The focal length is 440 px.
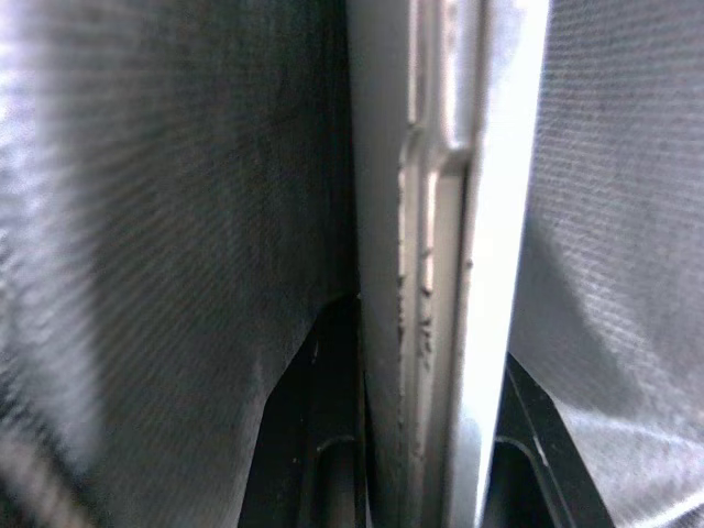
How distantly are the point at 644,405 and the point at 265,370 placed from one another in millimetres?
78

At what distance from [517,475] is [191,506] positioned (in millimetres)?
56

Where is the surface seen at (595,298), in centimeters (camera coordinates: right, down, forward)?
(4.6, 0.6, 8.2)

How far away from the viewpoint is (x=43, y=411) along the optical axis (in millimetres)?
53

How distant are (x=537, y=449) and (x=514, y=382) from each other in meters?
0.012

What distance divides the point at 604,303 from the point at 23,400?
93 mm

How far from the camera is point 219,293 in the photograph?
71mm

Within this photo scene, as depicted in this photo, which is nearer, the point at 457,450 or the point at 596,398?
the point at 457,450

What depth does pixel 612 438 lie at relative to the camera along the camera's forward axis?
91mm

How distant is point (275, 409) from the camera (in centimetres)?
6.3

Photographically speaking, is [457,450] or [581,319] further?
[581,319]

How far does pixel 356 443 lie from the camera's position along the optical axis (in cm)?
6.1

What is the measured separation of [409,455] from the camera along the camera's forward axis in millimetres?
55

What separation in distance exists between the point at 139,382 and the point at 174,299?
13 mm

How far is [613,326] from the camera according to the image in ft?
0.273

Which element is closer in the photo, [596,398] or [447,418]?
[447,418]

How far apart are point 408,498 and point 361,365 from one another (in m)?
0.020

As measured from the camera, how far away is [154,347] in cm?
6.2

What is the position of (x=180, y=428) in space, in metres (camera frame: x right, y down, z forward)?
(-0.028, 0.026, 0.068)

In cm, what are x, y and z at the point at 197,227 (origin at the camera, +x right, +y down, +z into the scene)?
(-2.3, -0.6, 6.4)

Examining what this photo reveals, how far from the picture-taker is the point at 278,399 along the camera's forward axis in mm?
64
